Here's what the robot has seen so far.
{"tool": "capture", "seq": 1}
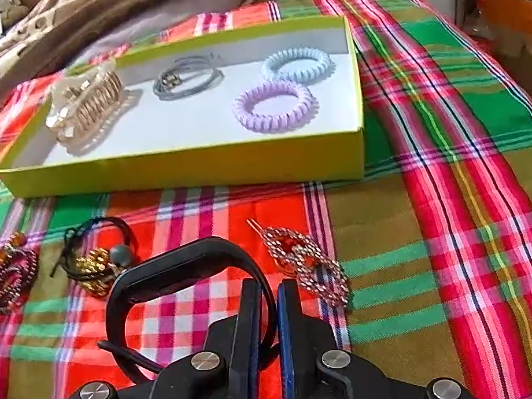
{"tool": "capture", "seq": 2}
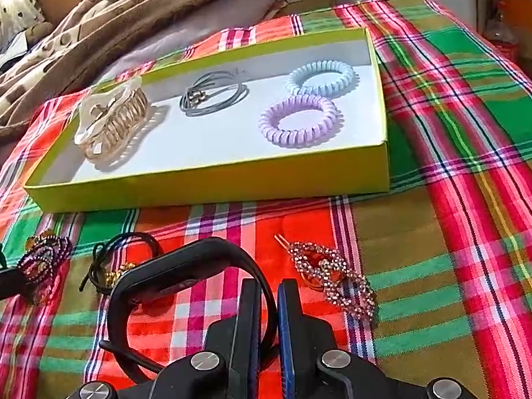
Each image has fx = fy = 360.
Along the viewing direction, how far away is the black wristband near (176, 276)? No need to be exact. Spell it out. twelve centimetres
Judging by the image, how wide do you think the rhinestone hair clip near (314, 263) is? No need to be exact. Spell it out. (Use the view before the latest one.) two centimetres
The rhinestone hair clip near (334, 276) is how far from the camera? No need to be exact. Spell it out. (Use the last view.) sixteen centimetres
